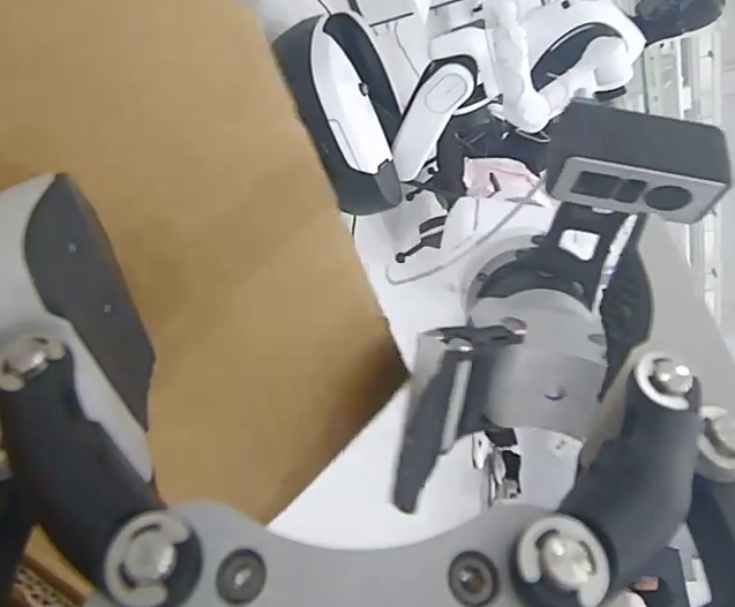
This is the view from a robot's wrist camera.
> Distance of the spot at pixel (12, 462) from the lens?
roughly 7.5 centimeters
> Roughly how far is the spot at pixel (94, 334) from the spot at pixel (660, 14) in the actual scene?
roughly 193.4 centimeters
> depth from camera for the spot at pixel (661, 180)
roughly 21.1 centimeters
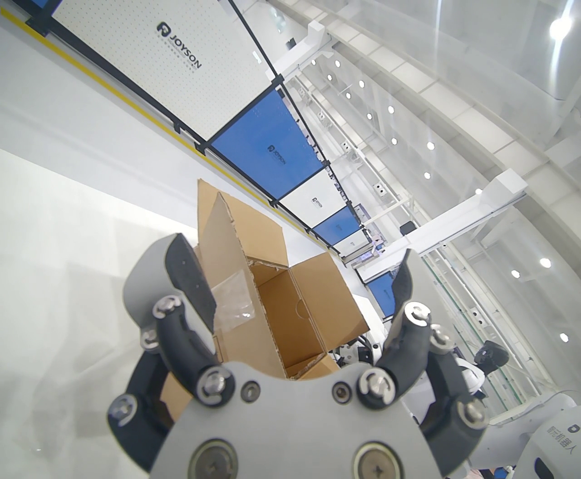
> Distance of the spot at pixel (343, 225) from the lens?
roughly 493.1 centimeters
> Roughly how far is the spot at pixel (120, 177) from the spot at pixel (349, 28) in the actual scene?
roughly 802.9 centimeters
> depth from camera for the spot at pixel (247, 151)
roughly 265.4 centimeters
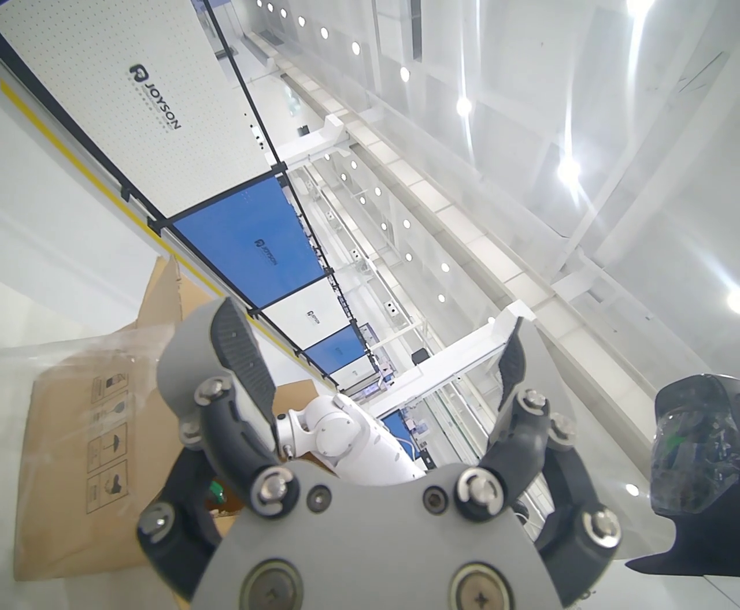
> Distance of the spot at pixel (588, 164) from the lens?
roughly 378.2 centimeters
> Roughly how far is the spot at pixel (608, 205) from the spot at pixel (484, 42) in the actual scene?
roughly 314.8 centimeters
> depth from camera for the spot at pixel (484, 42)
roughly 402.7 centimeters
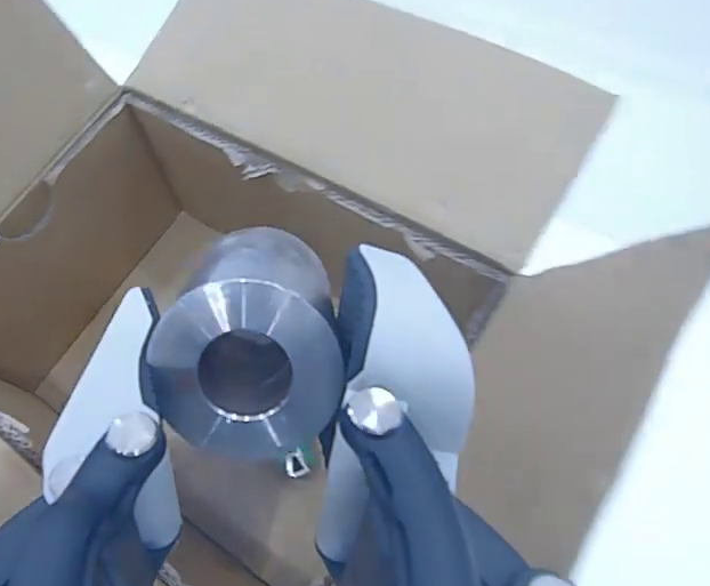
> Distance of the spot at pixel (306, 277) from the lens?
roughly 11.1 centimeters
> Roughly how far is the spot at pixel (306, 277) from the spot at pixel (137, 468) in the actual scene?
roughly 5.0 centimeters
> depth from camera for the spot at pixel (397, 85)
roughly 34.5 centimeters
